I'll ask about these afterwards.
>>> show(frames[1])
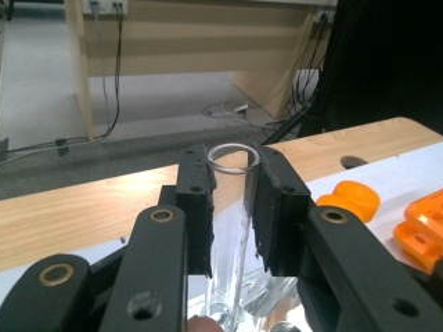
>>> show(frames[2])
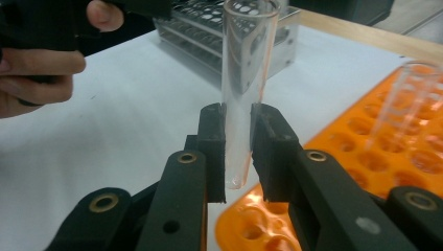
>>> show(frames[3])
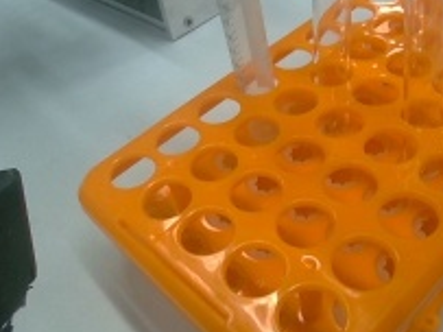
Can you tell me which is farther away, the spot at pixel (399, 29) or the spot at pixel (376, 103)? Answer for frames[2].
The spot at pixel (399, 29), by depth.

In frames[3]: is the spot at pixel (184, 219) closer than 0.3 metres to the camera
Yes.

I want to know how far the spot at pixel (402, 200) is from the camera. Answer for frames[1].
Depth: 0.37 metres.

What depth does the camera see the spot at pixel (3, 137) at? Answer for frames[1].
Maybe 1.40 metres.

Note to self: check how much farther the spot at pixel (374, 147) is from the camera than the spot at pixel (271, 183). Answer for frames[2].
0.08 metres more distance.

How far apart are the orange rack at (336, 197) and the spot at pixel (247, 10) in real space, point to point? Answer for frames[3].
Around 0.08 metres, point to point.

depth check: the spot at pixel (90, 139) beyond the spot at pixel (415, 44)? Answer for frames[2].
No.

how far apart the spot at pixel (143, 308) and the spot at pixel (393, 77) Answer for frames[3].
~0.14 metres

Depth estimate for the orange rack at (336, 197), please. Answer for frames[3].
The depth is 0.16 metres.

